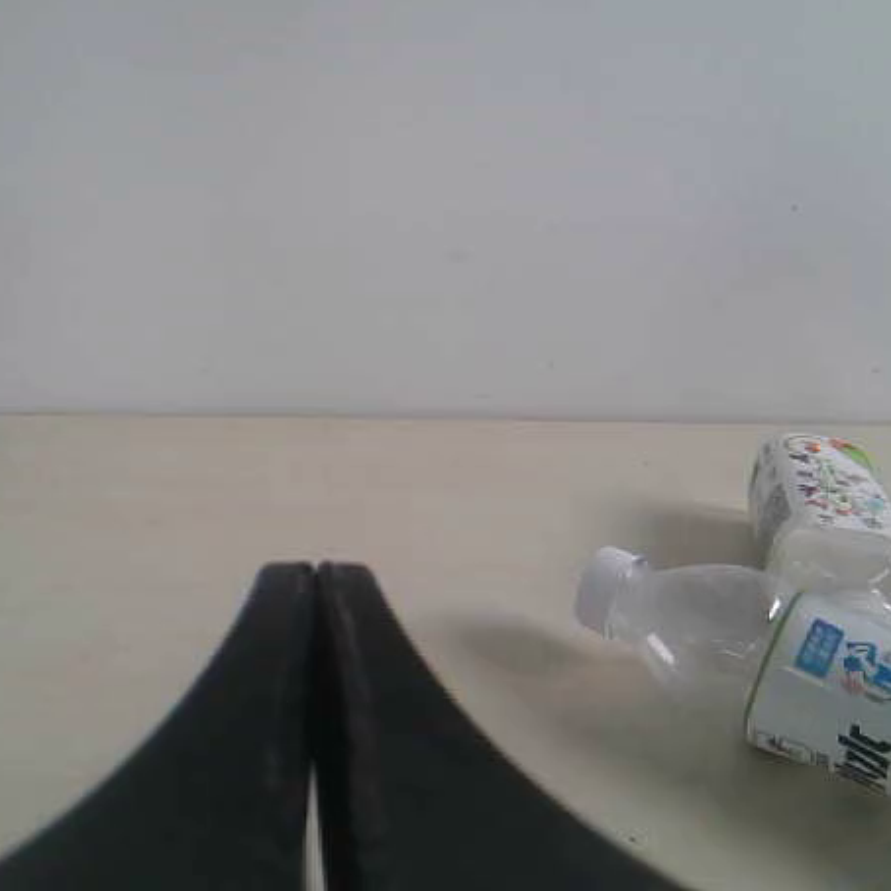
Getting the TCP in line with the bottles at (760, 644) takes 0.175 m right and 0.163 m down.
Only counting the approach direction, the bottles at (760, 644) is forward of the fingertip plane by 0.223 m.
